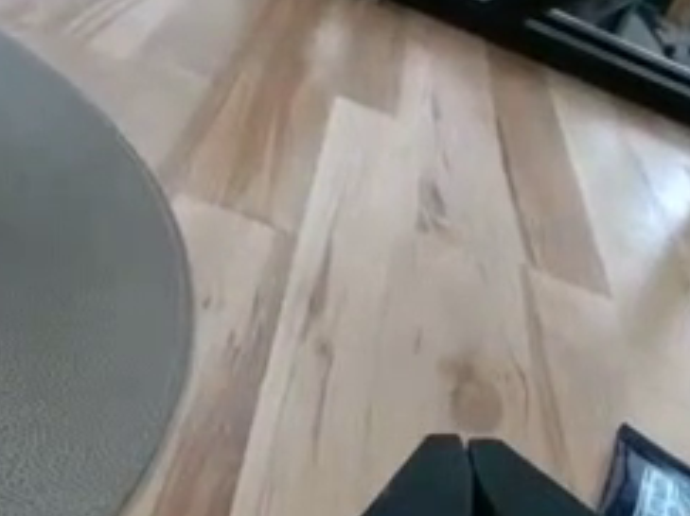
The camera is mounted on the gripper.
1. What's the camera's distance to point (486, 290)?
343 millimeters
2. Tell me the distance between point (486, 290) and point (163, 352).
140 millimeters
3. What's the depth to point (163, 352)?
247 millimeters
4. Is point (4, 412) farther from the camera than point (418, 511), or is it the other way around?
Point (4, 412)
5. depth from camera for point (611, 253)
414 millimeters
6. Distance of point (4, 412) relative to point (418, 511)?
155 millimeters
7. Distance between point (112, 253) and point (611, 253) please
235 millimeters
